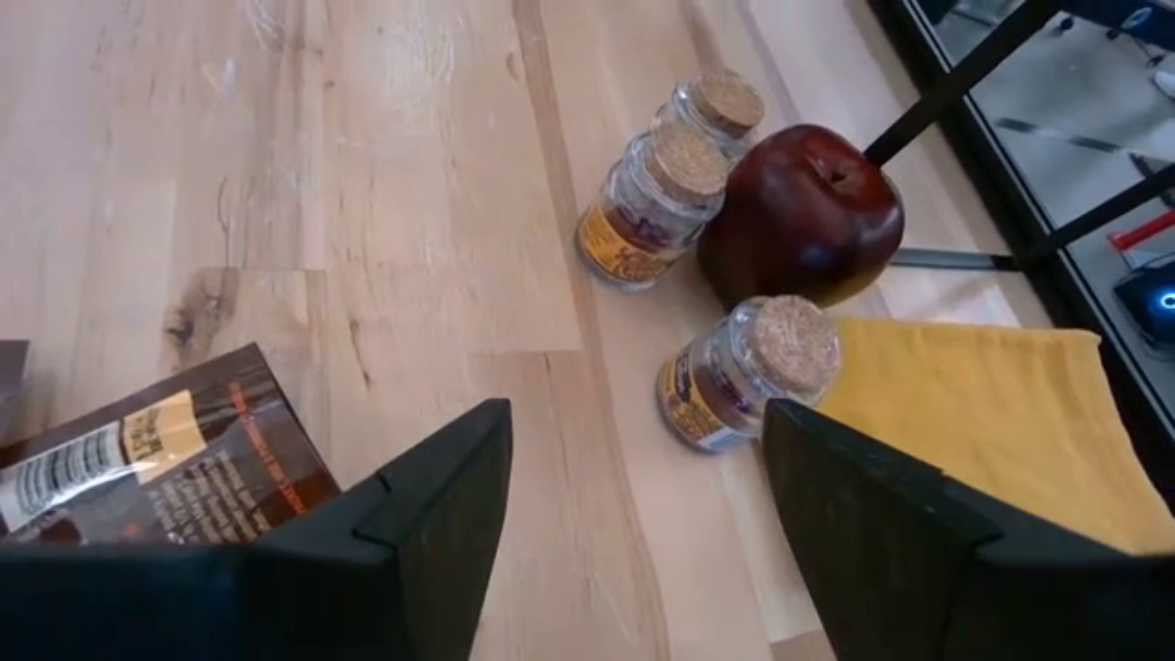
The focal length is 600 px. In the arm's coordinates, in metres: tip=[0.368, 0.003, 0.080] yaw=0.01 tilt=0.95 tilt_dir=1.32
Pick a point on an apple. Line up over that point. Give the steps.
Apple: pixel (801, 237)
Going straight down, the gripper lands at: (519, 532)
Offset right in the picture: about 0.078 m
Offset up in the picture: about 0.092 m
Picture right, in the arm's axes = (cos(yaw), sin(yaw)) = (cos(0.01), sin(0.01)) = (1.000, 0.010)
Picture up, in the arm's axes = (-sin(yaw), cos(yaw)) = (-0.010, 1.000)
Move = offset right * picture right + offset up * picture up = 0.078 * (1.000, 0.010) + 0.092 * (-0.010, 1.000) = (0.077, 0.093) m
Goal = tip + move = (0.368, 0.003) + (0.077, 0.093) = (0.445, 0.096) m
Distance to move = sqrt(0.077^2 + 0.093^2) = 0.121 m
Lined up before the move (within 0.02 m)? 0.121 >= 0.02, so no
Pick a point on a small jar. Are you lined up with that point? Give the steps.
Small jar: pixel (764, 358)
Going straight down, the gripper lands at: (519, 532)
Offset right in the picture: about 0.058 m
Offset up in the picture: about 0.043 m
Picture right, in the arm's axes = (cos(yaw), sin(yaw)) = (cos(0.01), sin(0.01)) = (1.000, 0.010)
Picture up, in the arm's axes = (-sin(yaw), cos(yaw)) = (-0.010, 1.000)
Move = offset right * picture right + offset up * picture up = 0.058 * (1.000, 0.010) + 0.043 * (-0.010, 1.000) = (0.058, 0.044) m
Goal = tip + move = (0.368, 0.003) + (0.058, 0.044) = (0.426, 0.047) m
Distance to move = sqrt(0.058^2 + 0.044^2) = 0.073 m
Lined up (within 0.02 m)? 0.073 >= 0.02, so no
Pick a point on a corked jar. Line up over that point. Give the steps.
Corked jar: pixel (716, 101)
Going straight down, the gripper lands at: (519, 532)
Offset right in the picture: about 0.050 m
Offset up in the picture: about 0.147 m
Picture right, in the arm's axes = (cos(yaw), sin(yaw)) = (cos(0.01), sin(0.01)) = (1.000, 0.010)
Picture up, in the arm's axes = (-sin(yaw), cos(yaw)) = (-0.010, 1.000)
Move = offset right * picture right + offset up * picture up = 0.050 * (1.000, 0.010) + 0.147 * (-0.010, 1.000) = (0.049, 0.147) m
Goal = tip + move = (0.368, 0.003) + (0.049, 0.147) = (0.417, 0.150) m
Distance to move = sqrt(0.049^2 + 0.147^2) = 0.155 m
Lined up before the move (within 0.02 m)? 0.155 >= 0.02, so no
